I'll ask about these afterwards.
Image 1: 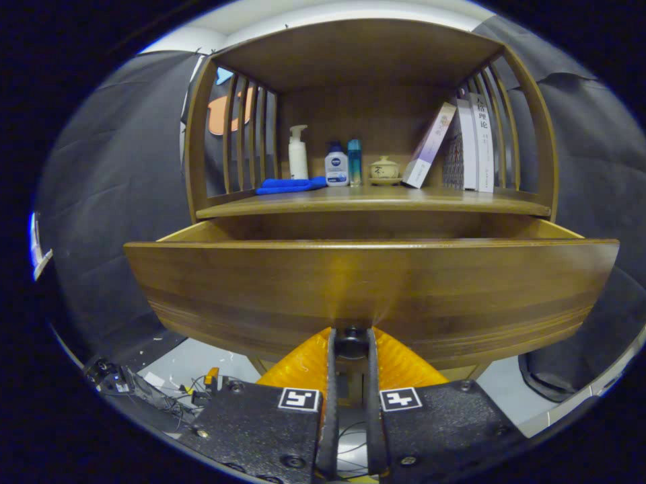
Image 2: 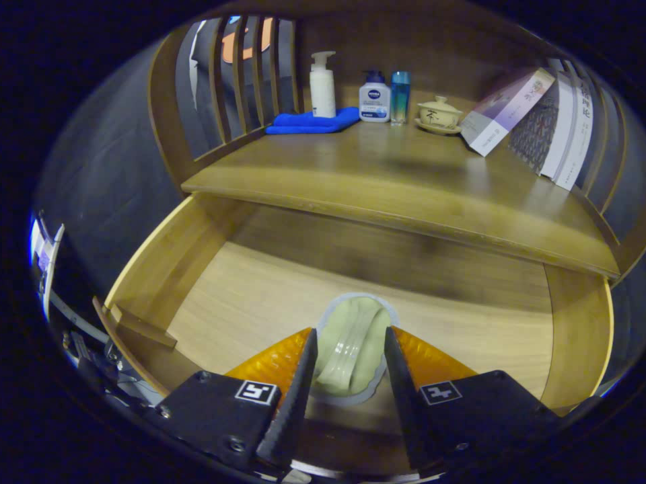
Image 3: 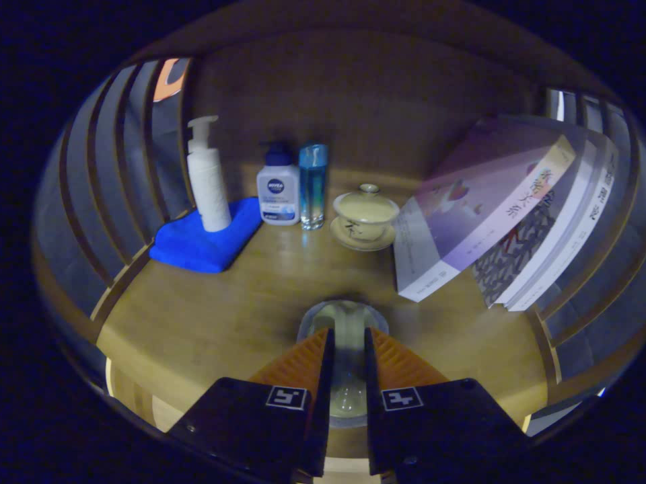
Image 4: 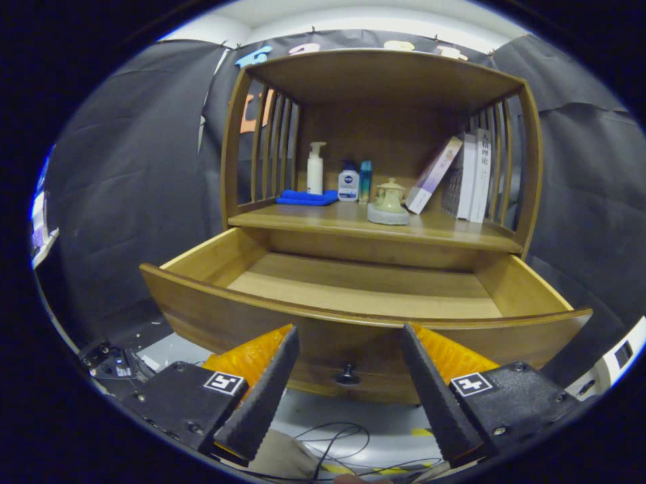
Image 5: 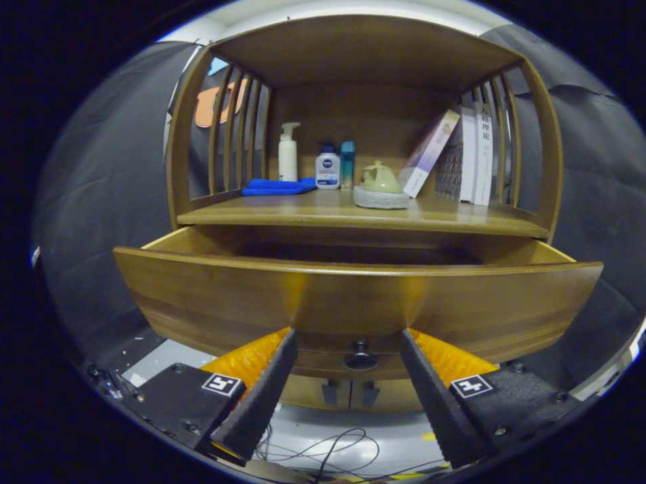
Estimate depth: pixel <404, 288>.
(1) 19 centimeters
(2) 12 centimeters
2
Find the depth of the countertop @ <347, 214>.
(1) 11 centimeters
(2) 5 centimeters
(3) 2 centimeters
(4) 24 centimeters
4
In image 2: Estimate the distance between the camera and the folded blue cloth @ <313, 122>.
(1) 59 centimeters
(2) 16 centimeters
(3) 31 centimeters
3
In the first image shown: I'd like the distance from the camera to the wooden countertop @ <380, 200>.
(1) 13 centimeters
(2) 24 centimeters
2
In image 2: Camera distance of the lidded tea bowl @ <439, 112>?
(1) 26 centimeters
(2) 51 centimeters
1
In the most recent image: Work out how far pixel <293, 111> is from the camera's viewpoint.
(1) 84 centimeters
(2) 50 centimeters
2
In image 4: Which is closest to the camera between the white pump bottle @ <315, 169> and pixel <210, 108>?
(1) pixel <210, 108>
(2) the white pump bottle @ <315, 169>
2
